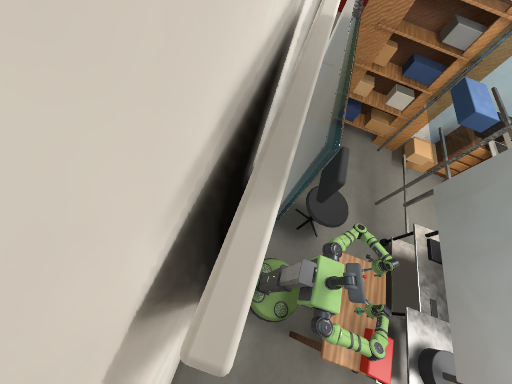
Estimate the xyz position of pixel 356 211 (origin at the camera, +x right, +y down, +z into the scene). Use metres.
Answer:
(1.360, 0.264, 2.837)

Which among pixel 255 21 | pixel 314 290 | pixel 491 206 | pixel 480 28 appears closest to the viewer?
pixel 255 21

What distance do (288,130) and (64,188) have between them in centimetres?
29.1

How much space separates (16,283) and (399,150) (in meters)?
4.355

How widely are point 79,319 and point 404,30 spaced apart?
10.710ft

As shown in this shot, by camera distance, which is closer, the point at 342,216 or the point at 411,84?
the point at 342,216

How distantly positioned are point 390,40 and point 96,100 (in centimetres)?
339.9

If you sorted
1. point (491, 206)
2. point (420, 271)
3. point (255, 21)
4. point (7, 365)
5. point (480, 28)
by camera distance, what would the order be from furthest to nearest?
point (480, 28) > point (420, 271) > point (491, 206) > point (255, 21) > point (7, 365)

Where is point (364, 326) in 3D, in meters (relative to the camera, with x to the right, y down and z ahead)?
(0.776, 0.962, 1.499)

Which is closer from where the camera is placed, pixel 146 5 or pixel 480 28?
pixel 146 5

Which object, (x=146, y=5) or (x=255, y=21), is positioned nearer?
(x=146, y=5)

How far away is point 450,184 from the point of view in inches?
71.01

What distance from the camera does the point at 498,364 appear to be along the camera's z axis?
1.128 meters

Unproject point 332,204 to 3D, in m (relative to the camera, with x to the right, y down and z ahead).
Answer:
(0.796, 0.130, 2.181)

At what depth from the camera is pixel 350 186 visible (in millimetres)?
3010

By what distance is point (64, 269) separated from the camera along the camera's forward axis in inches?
3.64

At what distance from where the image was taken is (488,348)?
118.9 cm

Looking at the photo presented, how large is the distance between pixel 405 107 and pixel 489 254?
2.454m

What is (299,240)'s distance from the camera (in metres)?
2.500

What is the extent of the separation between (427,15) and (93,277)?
352.2 cm

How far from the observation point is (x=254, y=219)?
0.817 feet

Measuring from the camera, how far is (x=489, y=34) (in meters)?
2.052

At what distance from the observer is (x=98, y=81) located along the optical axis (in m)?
0.075
